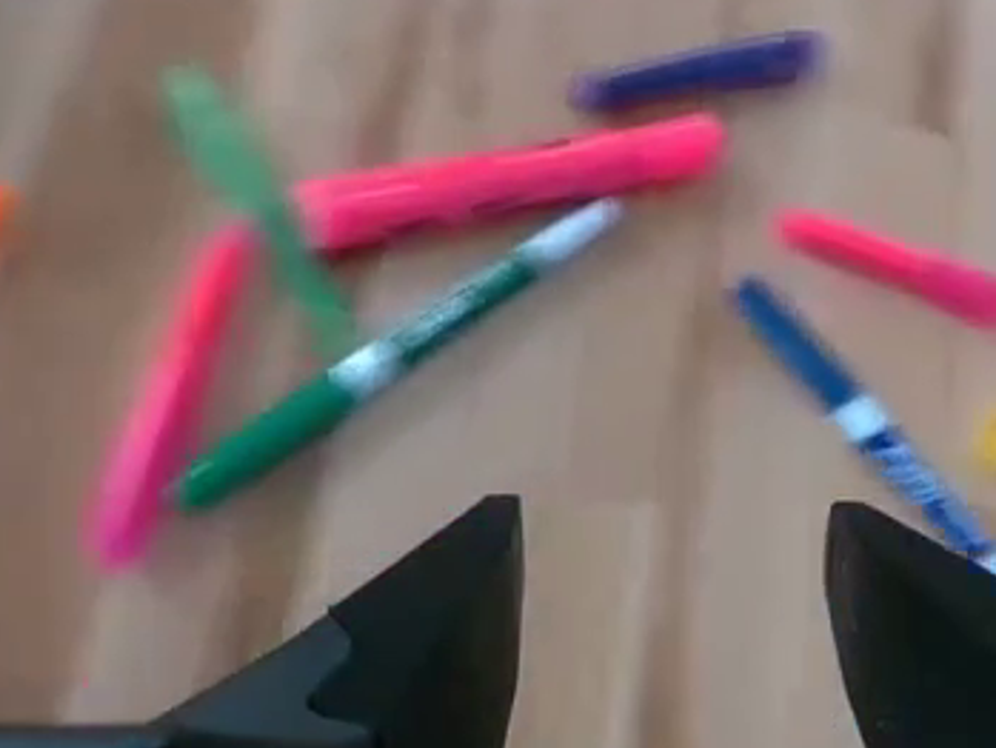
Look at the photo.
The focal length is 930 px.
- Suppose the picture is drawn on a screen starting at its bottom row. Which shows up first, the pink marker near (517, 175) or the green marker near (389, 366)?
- The green marker.
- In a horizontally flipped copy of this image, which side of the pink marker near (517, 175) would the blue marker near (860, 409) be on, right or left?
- Left.
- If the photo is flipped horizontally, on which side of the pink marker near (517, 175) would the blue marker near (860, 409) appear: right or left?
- Left.
